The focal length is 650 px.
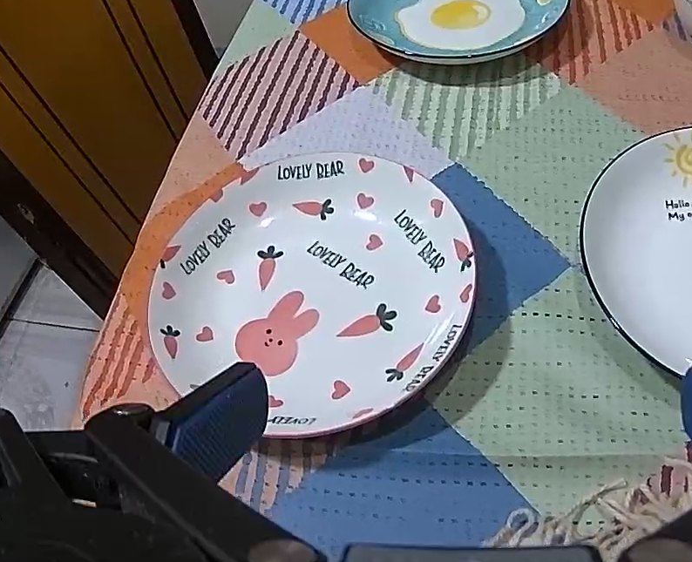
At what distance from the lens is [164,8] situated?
29.30 inches

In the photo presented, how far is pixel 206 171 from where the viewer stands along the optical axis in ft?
1.64

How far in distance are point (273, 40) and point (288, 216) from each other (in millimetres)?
238

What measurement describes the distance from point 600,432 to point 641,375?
0.139 ft

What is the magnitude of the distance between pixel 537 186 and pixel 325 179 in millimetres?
145

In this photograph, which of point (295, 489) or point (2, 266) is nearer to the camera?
point (295, 489)

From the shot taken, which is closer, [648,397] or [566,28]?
[648,397]

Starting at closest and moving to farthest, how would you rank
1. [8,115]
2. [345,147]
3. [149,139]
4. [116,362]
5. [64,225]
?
[116,362], [345,147], [8,115], [64,225], [149,139]

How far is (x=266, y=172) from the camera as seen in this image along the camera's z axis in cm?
44.0

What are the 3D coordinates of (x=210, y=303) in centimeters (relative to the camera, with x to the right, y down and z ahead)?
(-8.8, 1.5, 41.4)

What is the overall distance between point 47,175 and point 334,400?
16.92 inches

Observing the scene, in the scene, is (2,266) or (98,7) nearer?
(98,7)

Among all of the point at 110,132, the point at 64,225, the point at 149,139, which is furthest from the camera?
the point at 149,139

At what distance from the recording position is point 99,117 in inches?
27.37

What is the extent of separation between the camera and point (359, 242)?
0.42 meters

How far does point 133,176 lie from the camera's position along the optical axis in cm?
75.7

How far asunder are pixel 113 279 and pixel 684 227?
580mm

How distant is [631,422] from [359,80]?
13.91 inches

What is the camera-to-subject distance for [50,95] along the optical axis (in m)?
0.62

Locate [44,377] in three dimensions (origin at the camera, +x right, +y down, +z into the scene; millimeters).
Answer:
(-695, 229, 1367)

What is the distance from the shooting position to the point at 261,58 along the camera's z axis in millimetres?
576

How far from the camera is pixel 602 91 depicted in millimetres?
469

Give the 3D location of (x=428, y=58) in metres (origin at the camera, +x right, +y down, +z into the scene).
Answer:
(0.062, -0.176, 0.493)
